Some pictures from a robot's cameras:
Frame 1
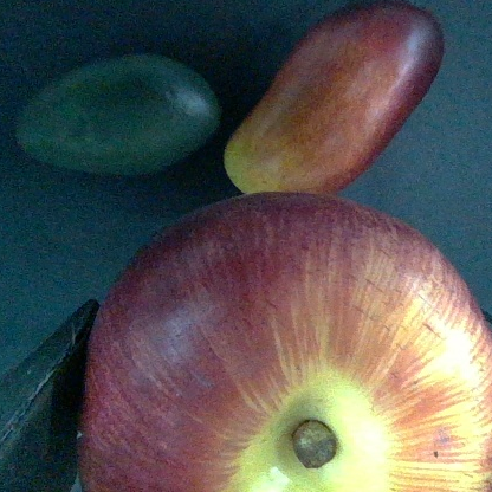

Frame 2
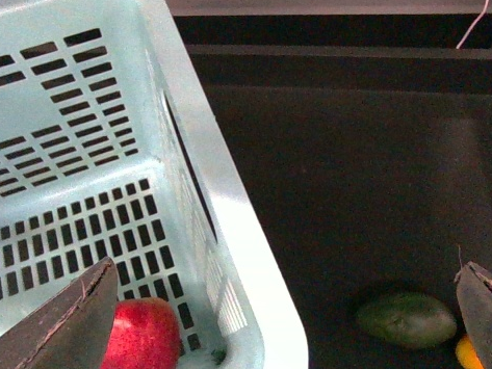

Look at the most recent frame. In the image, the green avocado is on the right.
